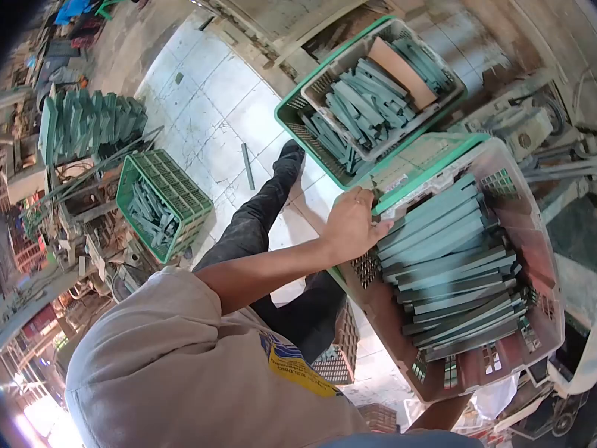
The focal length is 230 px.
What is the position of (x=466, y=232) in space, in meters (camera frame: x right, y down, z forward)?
(0.345, 0.017, 0.383)

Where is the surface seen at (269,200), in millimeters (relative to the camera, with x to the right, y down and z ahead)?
(-111, -89, 882)

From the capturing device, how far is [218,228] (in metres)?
1.365

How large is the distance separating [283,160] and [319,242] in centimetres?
77.2

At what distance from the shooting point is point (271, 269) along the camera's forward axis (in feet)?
1.068

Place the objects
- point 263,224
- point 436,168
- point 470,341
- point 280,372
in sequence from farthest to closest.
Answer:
point 263,224 > point 470,341 > point 436,168 > point 280,372

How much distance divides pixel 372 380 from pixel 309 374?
5.969 feet

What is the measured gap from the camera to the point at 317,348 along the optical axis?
0.538 m

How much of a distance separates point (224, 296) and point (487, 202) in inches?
23.73

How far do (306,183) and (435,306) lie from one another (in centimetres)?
83.1

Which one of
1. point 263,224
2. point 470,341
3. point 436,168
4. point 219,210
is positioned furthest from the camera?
point 219,210

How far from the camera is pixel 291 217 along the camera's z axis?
1219 millimetres

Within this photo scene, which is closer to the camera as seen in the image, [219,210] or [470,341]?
[470,341]

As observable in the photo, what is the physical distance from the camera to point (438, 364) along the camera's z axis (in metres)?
0.452

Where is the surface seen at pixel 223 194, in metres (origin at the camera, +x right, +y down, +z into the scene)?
(-0.433, -0.169, 1.279)

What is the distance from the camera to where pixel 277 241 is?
128.0 centimetres

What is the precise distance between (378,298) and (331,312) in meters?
0.216

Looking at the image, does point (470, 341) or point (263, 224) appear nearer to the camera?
point (470, 341)

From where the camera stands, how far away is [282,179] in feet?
3.311

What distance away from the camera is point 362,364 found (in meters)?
1.554

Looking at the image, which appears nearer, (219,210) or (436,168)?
(436,168)

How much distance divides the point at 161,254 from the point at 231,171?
2.191 feet

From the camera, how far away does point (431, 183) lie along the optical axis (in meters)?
0.334
